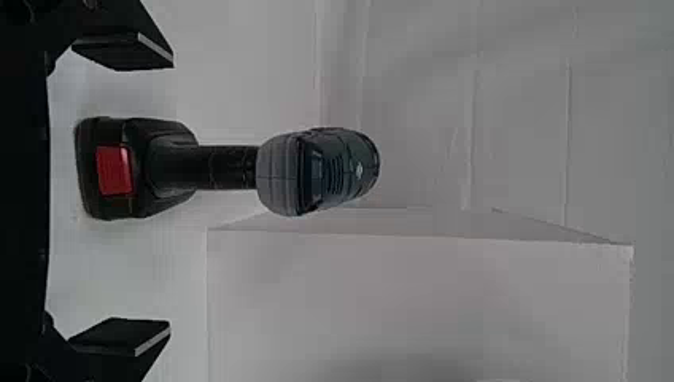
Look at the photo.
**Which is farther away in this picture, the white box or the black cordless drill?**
The white box.

